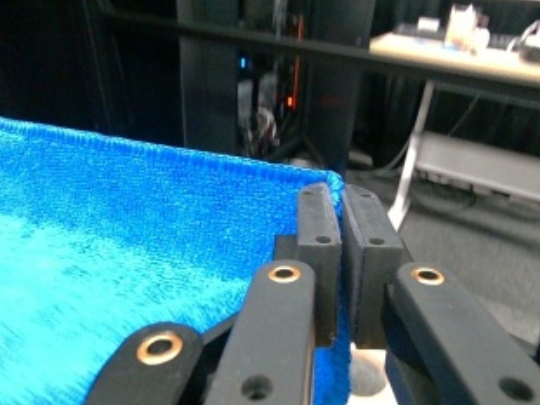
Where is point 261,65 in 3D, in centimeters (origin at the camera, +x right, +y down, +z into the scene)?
(-3.7, -63.8, 176.6)

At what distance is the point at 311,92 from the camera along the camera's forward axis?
6.034 feet

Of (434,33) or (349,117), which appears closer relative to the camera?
(434,33)

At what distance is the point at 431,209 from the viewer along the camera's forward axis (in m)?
1.641

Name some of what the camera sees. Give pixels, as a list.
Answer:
- blue cloth (110,256)

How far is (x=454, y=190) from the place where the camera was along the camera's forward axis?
1.774 m

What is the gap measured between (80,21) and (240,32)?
582mm

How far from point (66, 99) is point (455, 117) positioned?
59.58 inches

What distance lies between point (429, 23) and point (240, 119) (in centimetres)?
80.1

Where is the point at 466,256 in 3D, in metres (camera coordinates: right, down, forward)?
(0.750, 0.206, 1.377)

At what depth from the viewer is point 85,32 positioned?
1.251 meters

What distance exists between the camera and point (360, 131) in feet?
6.240

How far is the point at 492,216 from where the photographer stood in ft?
5.235

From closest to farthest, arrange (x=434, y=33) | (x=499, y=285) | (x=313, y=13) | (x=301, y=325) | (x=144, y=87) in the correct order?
(x=301, y=325), (x=434, y=33), (x=499, y=285), (x=144, y=87), (x=313, y=13)

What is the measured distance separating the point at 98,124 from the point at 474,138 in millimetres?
1550

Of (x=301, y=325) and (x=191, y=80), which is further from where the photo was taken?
(x=191, y=80)

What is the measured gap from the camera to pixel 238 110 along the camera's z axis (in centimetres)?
158.7

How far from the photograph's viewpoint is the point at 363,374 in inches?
12.14
